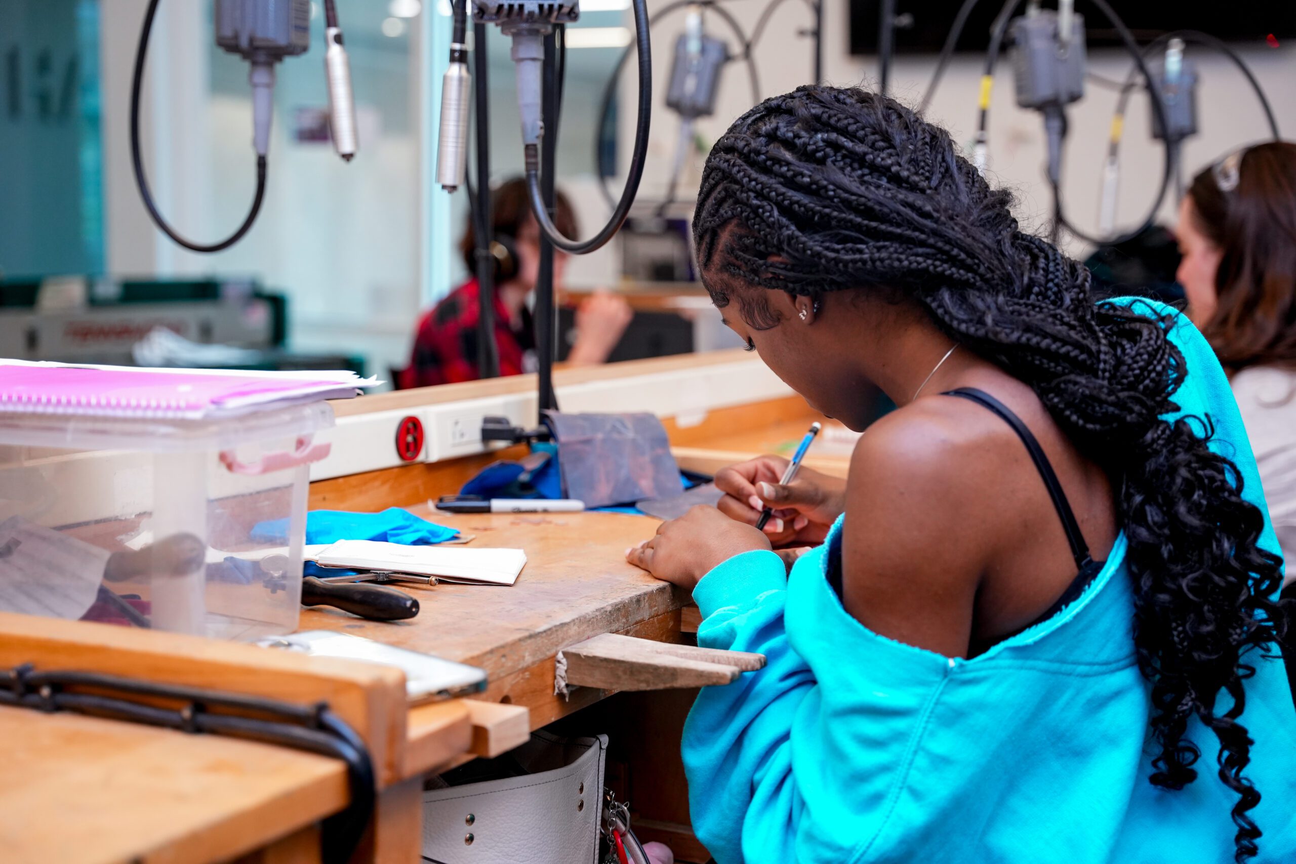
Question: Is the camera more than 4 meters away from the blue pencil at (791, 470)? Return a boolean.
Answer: false

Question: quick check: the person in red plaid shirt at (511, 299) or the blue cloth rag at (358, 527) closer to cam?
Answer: blue cloth rag

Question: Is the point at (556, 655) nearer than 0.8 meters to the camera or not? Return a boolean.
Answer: false

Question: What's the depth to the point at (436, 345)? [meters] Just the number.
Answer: 3.7

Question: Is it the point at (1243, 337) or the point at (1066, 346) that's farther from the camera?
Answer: point at (1243, 337)

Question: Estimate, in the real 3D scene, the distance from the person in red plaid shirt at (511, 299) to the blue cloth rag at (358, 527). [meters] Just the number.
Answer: 2.1

